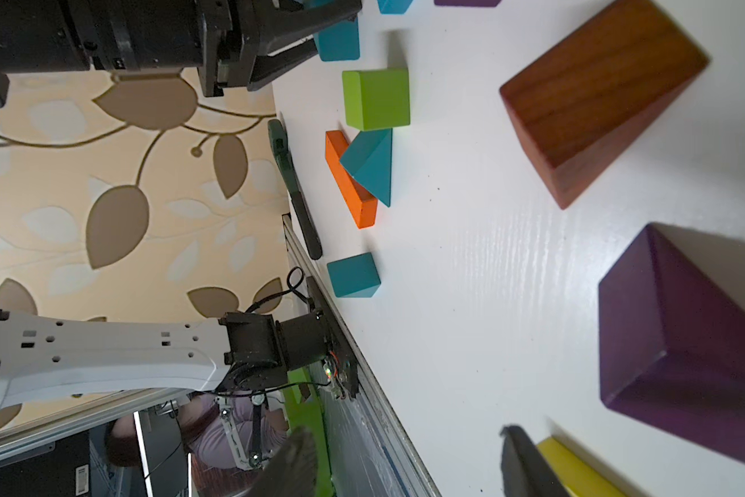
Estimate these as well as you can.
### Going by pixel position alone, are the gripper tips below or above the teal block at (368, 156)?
Below

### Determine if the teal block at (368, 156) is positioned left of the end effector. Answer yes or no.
Yes

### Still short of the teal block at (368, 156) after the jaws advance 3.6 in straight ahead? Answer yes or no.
Yes

